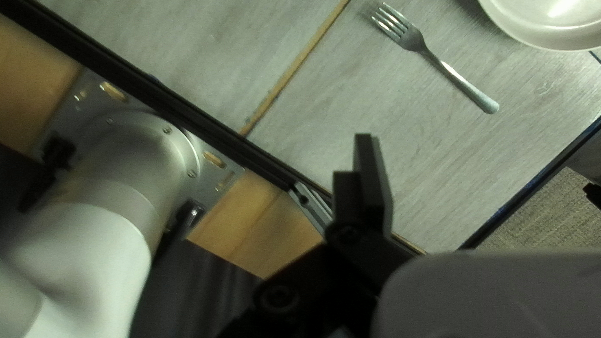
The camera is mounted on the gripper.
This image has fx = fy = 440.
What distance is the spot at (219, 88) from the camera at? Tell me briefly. 17.6 inches, roughly.
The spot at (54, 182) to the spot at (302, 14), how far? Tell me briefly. That's roughly 10.0 inches.
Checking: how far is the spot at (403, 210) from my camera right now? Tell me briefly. Estimated at 20.8 inches.
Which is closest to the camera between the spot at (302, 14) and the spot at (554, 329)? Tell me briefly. I'd say the spot at (554, 329).
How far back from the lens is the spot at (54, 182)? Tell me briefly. 12.4 inches.
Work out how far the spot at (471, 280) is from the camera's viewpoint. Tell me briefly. The depth is 2.9 inches.
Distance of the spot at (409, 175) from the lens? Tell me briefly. I'd say 19.8 inches.
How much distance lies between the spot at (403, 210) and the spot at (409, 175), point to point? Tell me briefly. Best guess: 2.0 inches.
